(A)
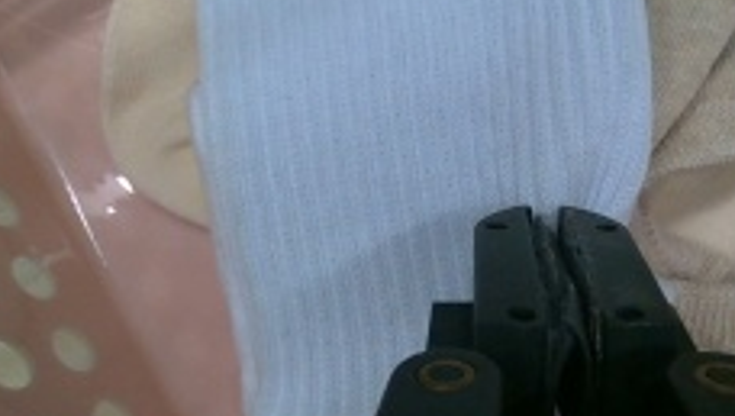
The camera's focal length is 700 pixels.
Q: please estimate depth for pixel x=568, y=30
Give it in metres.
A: 0.107
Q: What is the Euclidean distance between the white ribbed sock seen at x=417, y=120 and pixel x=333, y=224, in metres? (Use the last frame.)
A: 0.021
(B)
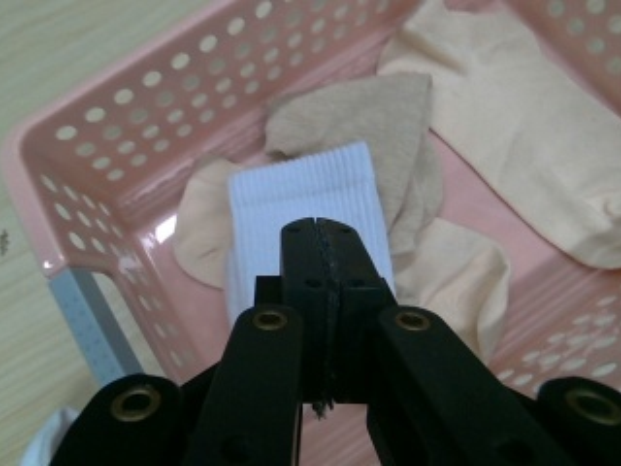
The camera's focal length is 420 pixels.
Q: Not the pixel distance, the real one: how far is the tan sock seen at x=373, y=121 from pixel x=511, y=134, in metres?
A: 0.086
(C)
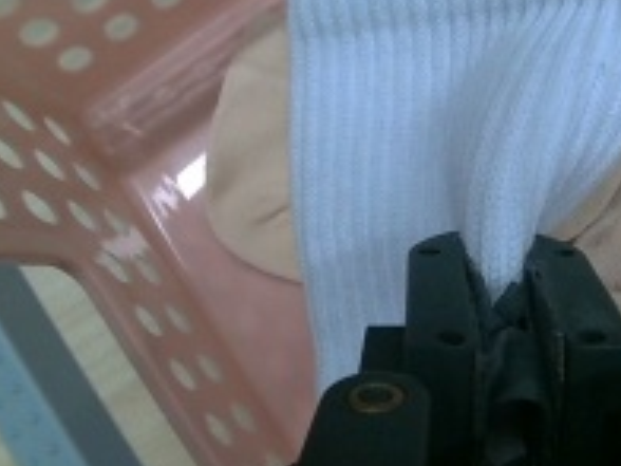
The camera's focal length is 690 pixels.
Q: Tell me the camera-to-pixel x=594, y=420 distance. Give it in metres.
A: 0.074
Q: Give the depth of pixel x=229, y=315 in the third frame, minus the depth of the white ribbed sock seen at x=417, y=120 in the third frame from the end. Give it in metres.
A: 0.087
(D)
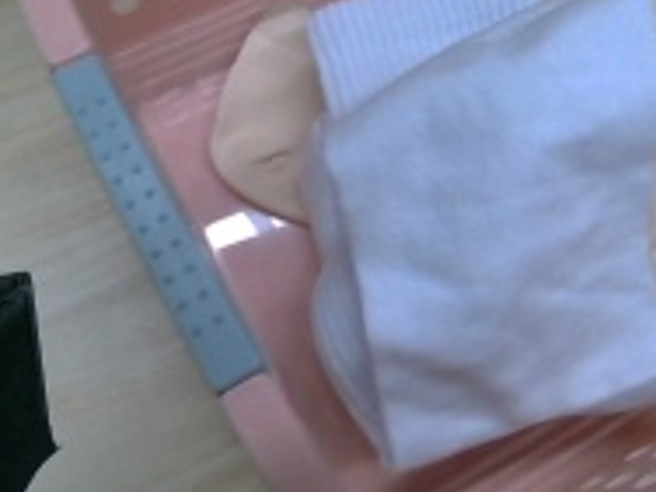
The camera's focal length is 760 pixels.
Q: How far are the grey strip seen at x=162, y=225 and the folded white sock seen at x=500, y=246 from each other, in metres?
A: 0.081
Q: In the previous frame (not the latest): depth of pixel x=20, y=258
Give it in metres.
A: 0.143
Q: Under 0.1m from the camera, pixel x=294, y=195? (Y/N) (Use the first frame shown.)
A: N.
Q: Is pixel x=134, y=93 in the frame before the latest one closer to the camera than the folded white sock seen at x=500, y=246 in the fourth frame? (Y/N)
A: N.
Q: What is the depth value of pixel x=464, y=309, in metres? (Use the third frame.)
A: 0.086
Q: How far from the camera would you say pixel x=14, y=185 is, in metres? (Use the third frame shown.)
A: 0.159
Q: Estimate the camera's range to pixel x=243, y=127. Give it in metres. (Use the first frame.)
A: 0.121
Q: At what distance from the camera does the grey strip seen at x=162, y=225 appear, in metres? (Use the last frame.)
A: 0.152
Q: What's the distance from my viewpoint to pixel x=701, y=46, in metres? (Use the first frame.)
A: 0.108
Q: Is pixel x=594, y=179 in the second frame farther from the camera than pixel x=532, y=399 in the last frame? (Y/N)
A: Y.
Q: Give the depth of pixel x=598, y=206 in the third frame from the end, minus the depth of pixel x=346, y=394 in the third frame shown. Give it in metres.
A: 0.161
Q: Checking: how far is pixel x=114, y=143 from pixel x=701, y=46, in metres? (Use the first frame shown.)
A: 0.116
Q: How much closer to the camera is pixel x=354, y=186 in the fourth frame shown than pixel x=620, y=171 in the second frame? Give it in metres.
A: 0.055
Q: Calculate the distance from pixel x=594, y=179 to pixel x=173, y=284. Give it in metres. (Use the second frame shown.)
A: 0.237
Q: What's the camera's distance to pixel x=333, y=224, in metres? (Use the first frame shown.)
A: 0.114
